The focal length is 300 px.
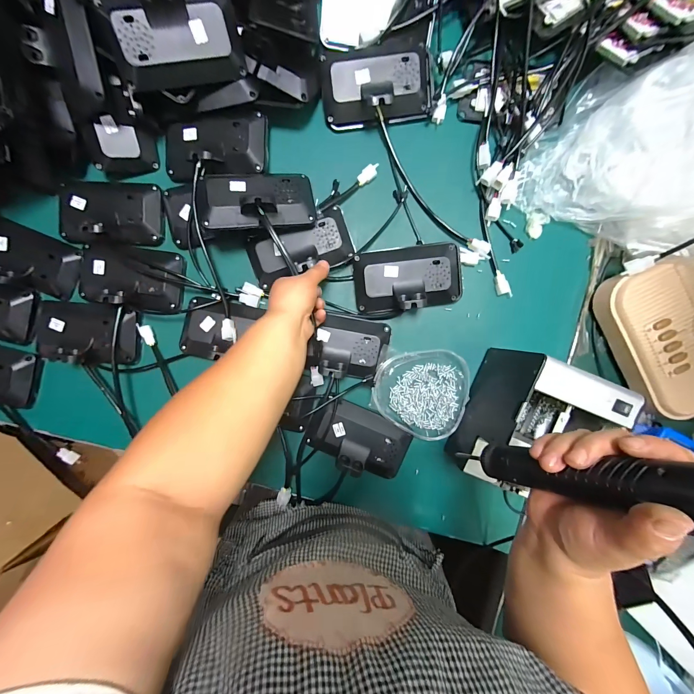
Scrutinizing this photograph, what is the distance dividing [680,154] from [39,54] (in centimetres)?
81.7

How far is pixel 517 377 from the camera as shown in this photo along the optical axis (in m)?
0.377

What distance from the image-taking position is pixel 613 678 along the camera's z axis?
0.795 ft

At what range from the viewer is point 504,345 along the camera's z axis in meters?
0.489

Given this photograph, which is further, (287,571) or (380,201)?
(380,201)

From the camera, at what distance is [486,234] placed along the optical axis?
1.556 ft

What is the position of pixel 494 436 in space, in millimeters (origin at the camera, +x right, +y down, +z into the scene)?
(184, 112, 372)

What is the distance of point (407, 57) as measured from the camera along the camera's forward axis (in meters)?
0.431

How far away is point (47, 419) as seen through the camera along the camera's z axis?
1.721 ft

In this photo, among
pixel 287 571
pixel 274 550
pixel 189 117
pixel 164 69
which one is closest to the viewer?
pixel 287 571

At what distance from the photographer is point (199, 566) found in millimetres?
221

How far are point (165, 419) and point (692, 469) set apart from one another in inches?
14.38

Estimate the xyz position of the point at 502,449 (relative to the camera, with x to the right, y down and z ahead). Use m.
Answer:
(0.146, 0.096, 0.282)

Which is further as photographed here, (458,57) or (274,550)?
(458,57)

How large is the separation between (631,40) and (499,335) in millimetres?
428

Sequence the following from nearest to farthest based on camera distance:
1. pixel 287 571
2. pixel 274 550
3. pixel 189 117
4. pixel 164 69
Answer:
1. pixel 287 571
2. pixel 274 550
3. pixel 164 69
4. pixel 189 117

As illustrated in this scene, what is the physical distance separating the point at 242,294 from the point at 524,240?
0.449 metres

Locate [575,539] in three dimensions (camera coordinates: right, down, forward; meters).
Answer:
(0.167, 0.140, 0.219)

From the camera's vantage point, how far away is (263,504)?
0.502 metres

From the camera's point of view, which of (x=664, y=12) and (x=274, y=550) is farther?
(x=664, y=12)

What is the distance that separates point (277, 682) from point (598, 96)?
0.742 m

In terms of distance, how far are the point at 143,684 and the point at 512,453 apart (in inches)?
11.71

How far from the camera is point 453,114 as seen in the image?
0.470 meters
